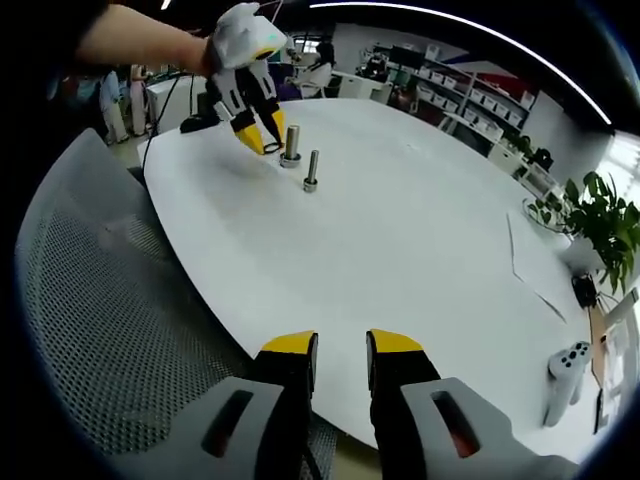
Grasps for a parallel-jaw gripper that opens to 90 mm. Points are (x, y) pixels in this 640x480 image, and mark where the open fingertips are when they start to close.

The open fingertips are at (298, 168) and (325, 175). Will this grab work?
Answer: Yes

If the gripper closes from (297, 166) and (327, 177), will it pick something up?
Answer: Yes

